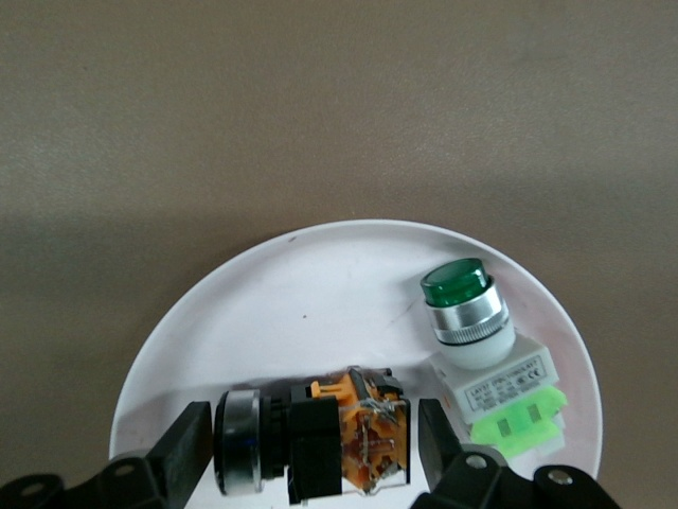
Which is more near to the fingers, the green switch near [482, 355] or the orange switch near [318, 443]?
the orange switch

